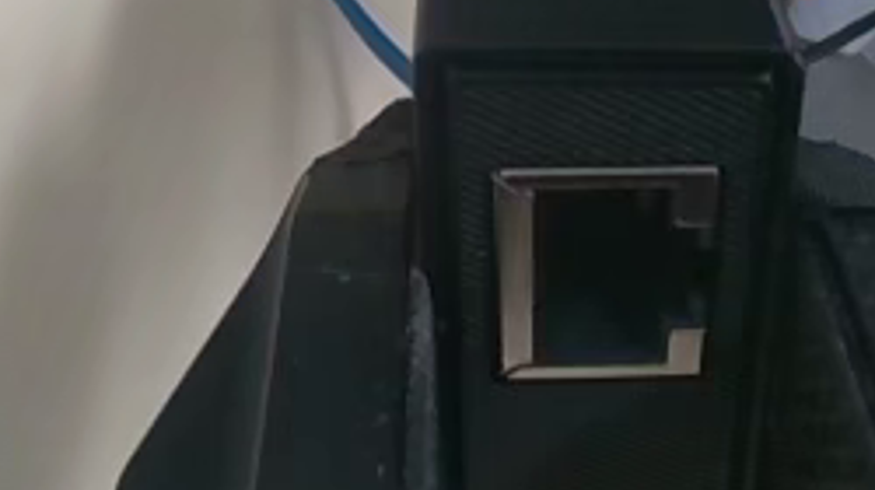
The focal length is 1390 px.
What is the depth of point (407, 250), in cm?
7.7
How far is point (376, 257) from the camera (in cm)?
7.5
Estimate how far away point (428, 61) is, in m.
0.073
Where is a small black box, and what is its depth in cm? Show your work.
Position in the image: (607, 68)
Edges: (425, 243), (782, 243)
Size in pixels = 782 - 425 = 357 px
Real size ~ 2.0 cm
Depth = focal length * real size / size in pixels = 1390 * 2.0 / 357 = 7.8 cm
